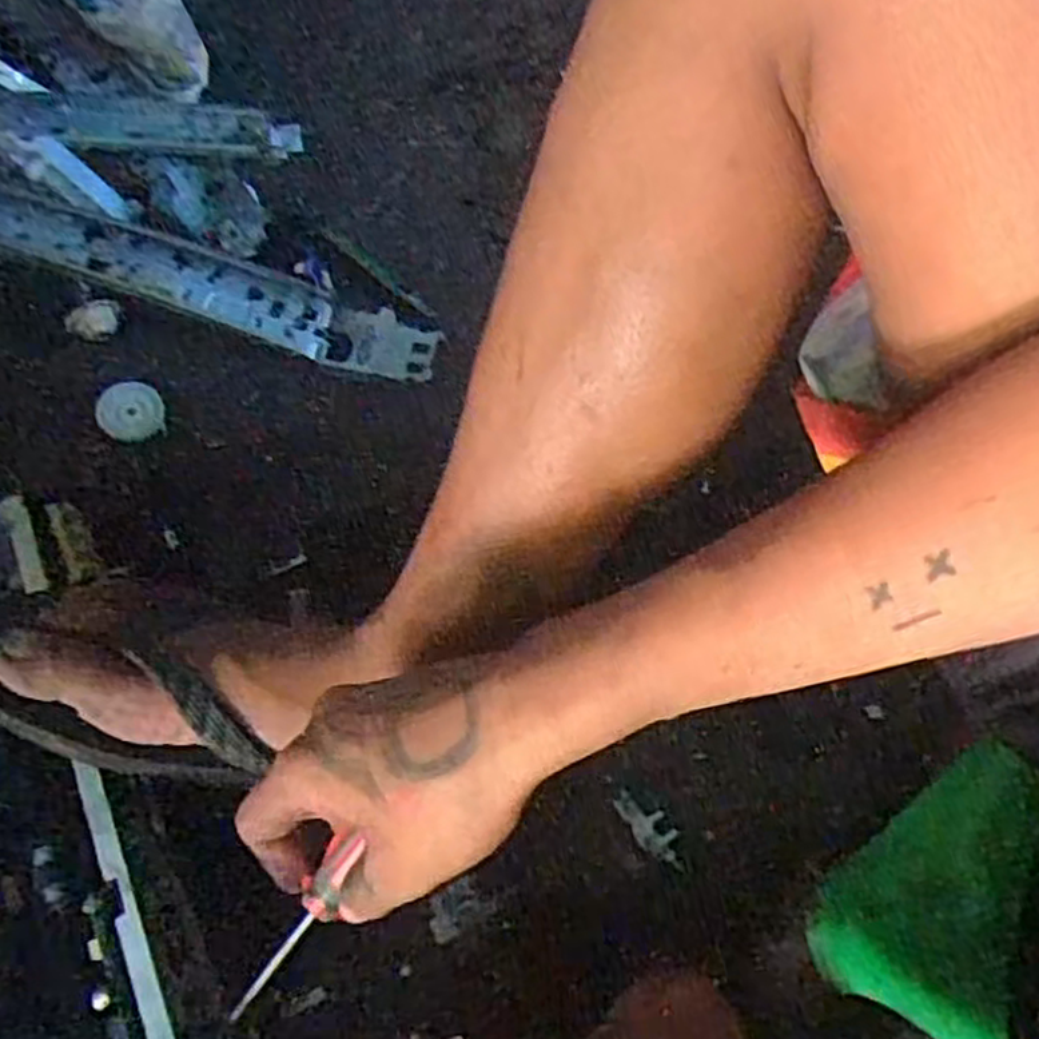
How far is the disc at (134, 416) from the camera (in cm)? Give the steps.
Edge pixels: (94, 411), (166, 411)
Physical span ≈ 5.4 cm
Apparent span = 166 − 94 = 72 px
Focal length ≈ 990 px
Distance = focal length × physical span / apparent span = 990 × 5.4 / 72 = 74.2 cm
